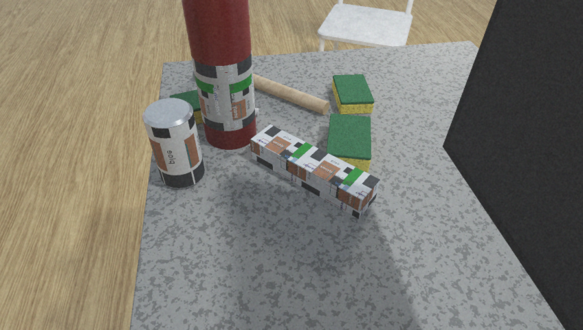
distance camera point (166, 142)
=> Roughly 20.3 in.
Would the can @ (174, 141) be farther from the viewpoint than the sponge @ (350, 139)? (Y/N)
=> N.
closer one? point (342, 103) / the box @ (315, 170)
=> The box @ (315, 170).
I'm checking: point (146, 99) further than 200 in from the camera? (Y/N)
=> N.
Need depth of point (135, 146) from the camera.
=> Roughly 78.9 in.
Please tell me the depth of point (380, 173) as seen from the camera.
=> Roughly 24.1 in.
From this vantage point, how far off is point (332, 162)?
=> Roughly 22.4 in.
